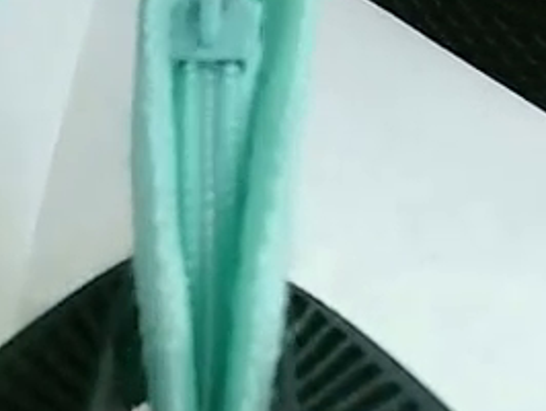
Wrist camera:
- extra depth of point x=83, y=77 over point x=306, y=338: 230 millimeters.
- d(point x=528, y=173, point x=510, y=171): 8 millimeters.
- range to point x=380, y=81: 385 millimeters.
- sensor-to-point x=81, y=210 distance: 311 millimeters.
- lens-to-point x=510, y=171 distance: 377 millimeters.
- point x=528, y=173 z distance from camera: 380 millimeters.
